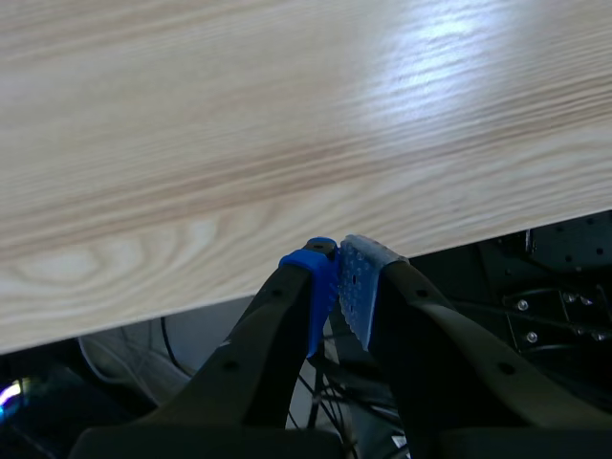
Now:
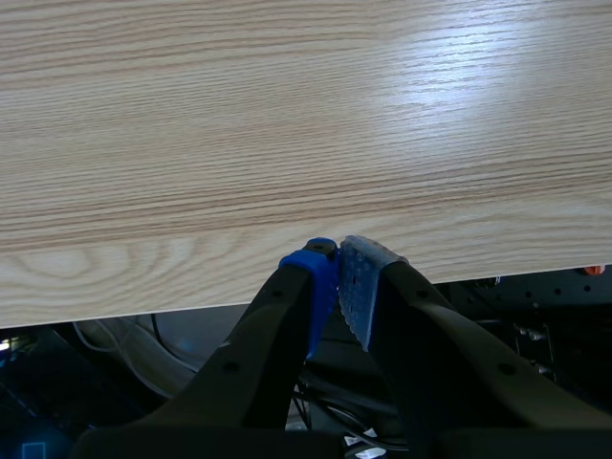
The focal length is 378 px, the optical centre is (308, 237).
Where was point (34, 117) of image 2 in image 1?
[17, 105]
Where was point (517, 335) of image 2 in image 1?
[565, 302]
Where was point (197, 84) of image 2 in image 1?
[199, 45]
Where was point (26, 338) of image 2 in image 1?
[37, 379]
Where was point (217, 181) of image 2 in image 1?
[236, 149]
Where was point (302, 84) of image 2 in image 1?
[319, 30]
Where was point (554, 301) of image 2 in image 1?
[598, 263]
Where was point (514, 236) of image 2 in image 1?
[589, 169]
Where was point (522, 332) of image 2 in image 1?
[571, 298]
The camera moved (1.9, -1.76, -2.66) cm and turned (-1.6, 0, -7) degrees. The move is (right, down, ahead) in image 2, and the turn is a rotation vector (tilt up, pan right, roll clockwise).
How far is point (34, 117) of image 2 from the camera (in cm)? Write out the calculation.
In image 1: (17, 105)
Lens distortion: small
With the camera's turn undone = (17, 105) rotated by (1.6, 0, 7) degrees = (33, 58)
Shift in y = 58 − 117 = -59 px
Pixels from centre = 58 − 237 = -179 px
Depth = (focal length × move down − pixels from centre × move ahead) ÷ shift = (378 × (-1.76) − (-179) × (-2.66)) ÷ (-59) = (-665.28 − 476.14) ÷ (-59) = -1141.42 ÷ (-59) = 19.3 cm
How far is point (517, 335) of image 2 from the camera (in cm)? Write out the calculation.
In image 1: (565, 302)
Lens distortion: small
With the camera's turn undone = (565, 302) rotated by (1.6, 0, 7) degrees = (554, 322)
Shift in x = 554 − 517 = 37 px
Pixels from centre = 554 − 308 = 246 px
Depth = (focal length × move right − pixels from centre × move ahead) ÷ shift = (378 × 1.9 − 246 × (-2.66)) ÷ 37 = (718.2 − (-654.36)) ÷ 37 = 1372.56 ÷ 37 = 37.1 cm
